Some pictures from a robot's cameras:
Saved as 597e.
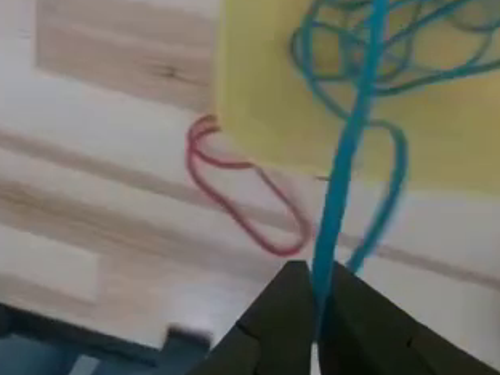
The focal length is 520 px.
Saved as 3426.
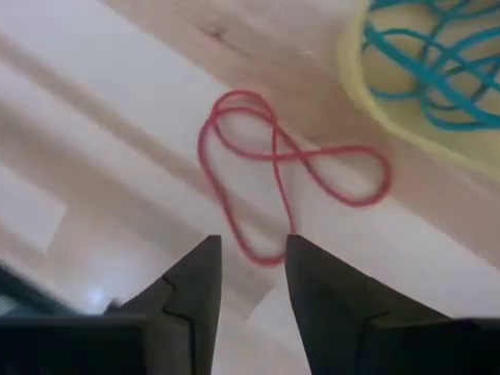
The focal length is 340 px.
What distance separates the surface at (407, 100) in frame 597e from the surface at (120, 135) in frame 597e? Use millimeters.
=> 124
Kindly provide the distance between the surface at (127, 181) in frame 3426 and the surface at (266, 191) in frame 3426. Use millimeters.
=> 62
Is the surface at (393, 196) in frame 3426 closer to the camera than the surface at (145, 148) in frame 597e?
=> Yes
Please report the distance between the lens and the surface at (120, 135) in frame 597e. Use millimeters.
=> 234
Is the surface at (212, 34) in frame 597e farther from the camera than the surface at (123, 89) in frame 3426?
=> Yes
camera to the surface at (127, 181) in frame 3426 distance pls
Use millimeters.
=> 148
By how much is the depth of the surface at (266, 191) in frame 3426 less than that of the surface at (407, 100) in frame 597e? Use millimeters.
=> 59
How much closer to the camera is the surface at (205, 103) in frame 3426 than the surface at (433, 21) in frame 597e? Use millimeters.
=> 54
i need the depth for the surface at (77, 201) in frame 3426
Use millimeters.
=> 153
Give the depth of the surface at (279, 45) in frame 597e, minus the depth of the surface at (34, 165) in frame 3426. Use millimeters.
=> 46
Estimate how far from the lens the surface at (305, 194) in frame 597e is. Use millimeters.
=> 232
